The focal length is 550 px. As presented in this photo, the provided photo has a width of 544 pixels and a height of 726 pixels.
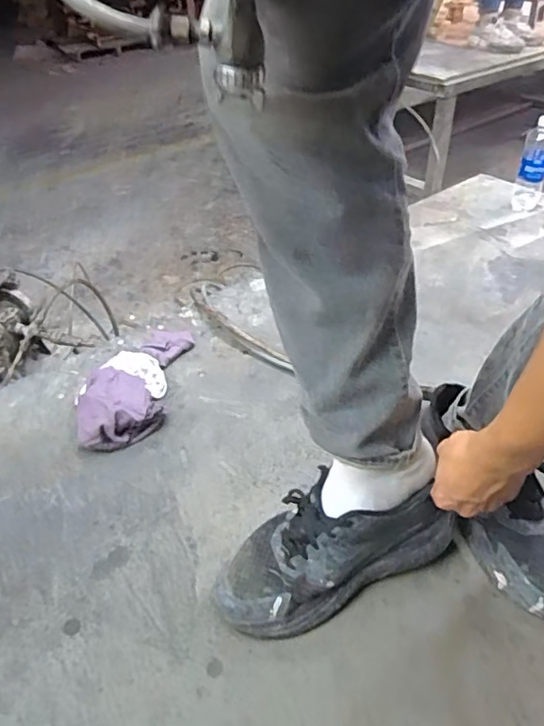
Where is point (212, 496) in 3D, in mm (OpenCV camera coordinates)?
(-81, 180, 745)

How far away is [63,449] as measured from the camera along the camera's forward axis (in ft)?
2.666

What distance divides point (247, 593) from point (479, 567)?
278 millimetres

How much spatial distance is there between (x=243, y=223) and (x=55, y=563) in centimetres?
202.5

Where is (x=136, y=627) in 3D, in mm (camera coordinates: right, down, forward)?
(-151, 295, 615)

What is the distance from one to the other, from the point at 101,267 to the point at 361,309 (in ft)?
6.714

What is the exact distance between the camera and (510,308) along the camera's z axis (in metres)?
1.040

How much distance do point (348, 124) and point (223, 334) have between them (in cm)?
64.0

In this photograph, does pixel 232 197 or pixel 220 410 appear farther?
pixel 232 197

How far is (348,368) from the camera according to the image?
50.7cm

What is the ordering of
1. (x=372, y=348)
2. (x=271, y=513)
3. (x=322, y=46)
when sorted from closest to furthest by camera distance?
(x=322, y=46) → (x=372, y=348) → (x=271, y=513)

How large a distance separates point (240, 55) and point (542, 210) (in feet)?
4.025

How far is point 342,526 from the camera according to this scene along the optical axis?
58.4 cm

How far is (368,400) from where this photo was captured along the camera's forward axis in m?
0.523

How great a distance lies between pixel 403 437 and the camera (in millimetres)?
582

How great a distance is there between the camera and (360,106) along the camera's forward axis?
38.9cm

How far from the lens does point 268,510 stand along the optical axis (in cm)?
72.7

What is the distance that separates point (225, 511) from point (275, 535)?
0.111 meters

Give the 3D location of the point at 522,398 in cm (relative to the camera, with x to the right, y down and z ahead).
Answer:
(19.2, 2.7, 42.8)

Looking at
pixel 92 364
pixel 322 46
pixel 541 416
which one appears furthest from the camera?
pixel 92 364

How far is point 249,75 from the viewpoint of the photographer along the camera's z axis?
12.44 inches

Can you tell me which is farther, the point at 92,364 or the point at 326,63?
the point at 92,364

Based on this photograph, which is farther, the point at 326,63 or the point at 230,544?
the point at 230,544
